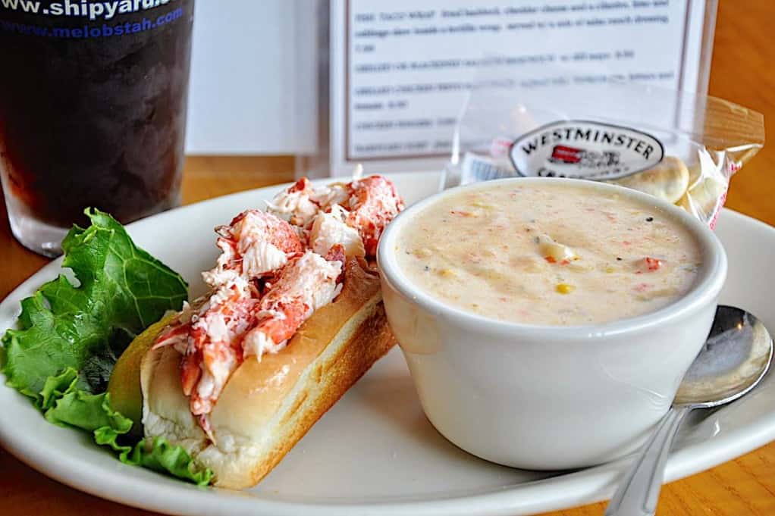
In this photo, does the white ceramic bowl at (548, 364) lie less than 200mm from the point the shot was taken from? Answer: no
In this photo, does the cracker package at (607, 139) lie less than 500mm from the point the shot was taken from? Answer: no
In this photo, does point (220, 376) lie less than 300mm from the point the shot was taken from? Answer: no
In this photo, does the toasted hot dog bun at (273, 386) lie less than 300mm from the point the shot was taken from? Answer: no
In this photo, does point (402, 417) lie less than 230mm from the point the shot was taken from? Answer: no
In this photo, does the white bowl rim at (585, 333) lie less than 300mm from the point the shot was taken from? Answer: no
